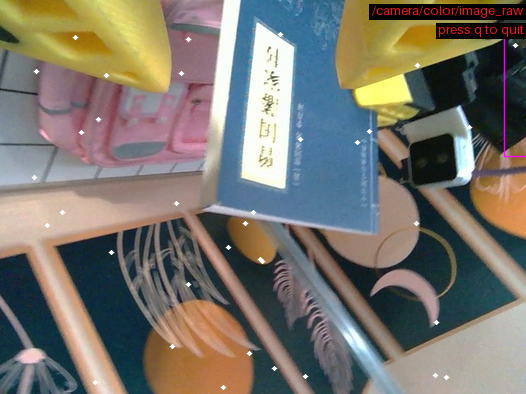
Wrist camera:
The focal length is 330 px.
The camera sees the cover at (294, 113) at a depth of 7.6 inches.
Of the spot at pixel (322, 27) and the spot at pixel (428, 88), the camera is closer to the spot at pixel (322, 27).
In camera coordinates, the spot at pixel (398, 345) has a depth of 33.0 inches.
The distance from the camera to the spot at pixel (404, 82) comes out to 8.9 inches.
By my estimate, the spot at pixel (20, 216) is 22.3 inches from the camera.
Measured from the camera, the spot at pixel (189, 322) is 25.5 inches away.
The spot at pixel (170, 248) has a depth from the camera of 29.0 inches.
